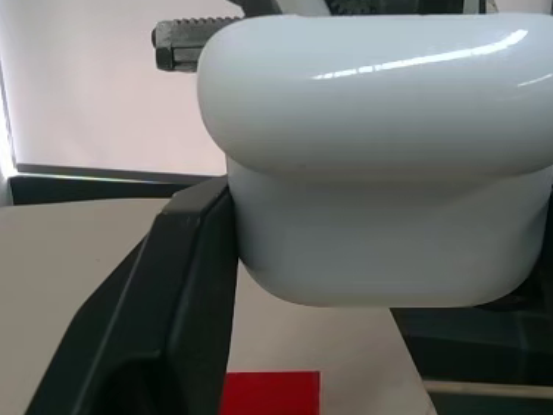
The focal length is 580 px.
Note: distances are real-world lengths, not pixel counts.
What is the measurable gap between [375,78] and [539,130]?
0.021m

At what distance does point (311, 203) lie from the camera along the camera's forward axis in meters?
0.086

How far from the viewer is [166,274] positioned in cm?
7.2

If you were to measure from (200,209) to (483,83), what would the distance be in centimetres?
4.3

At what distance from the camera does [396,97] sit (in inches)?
2.73

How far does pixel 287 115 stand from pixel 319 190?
16 millimetres

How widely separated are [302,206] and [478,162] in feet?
0.087

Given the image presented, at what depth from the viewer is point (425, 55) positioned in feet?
0.229

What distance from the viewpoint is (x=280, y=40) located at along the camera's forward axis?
75 millimetres

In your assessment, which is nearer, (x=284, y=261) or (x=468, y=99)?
(x=468, y=99)

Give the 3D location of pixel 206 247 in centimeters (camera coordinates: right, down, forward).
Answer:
(-0.9, 0.5, 8.0)

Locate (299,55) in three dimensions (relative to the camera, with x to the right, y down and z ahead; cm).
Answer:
(0.3, -1.9, 7.3)

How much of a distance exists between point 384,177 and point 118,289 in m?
0.036

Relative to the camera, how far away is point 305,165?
0.248 feet

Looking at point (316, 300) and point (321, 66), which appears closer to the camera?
point (321, 66)

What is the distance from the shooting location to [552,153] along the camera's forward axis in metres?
0.071

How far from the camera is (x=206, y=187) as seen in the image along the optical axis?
9.7cm

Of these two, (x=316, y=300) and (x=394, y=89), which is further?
(x=316, y=300)

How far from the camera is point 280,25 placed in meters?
0.077

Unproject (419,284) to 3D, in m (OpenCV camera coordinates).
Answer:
(0.023, 0.012, 0.091)

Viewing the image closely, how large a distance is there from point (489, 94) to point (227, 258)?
0.152ft
